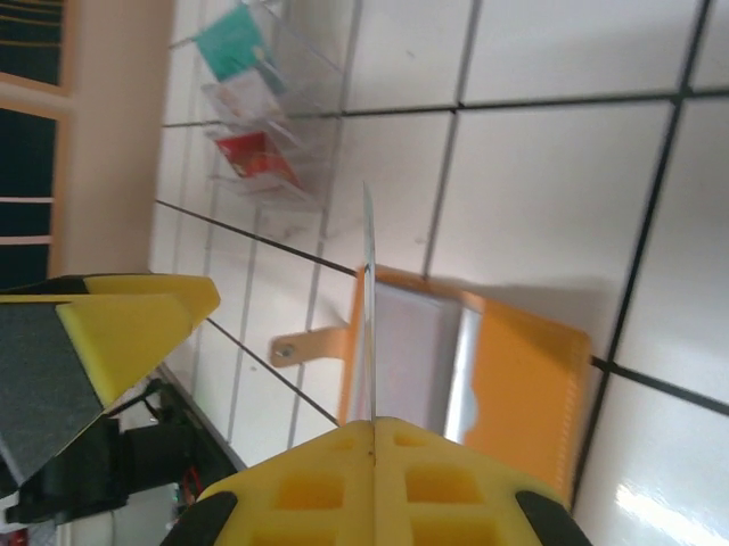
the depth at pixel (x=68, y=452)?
~38.5 cm
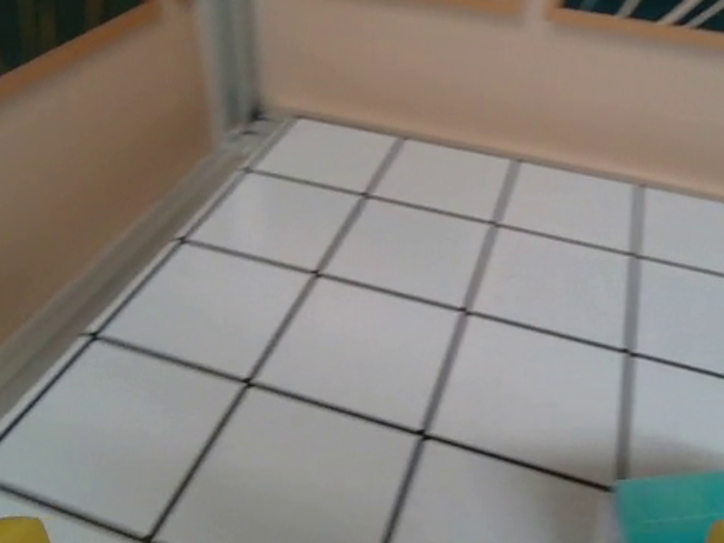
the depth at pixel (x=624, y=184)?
~53.0 cm
